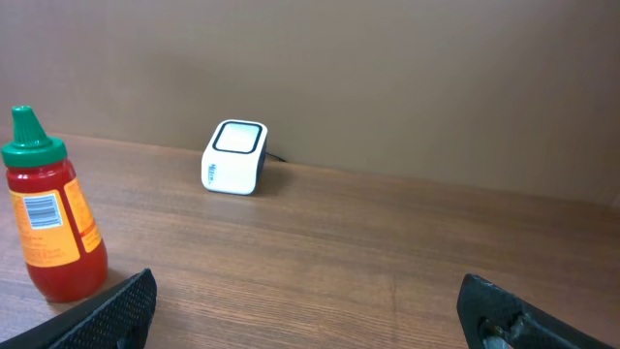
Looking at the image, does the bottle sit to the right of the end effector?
no
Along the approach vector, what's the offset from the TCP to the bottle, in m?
0.144
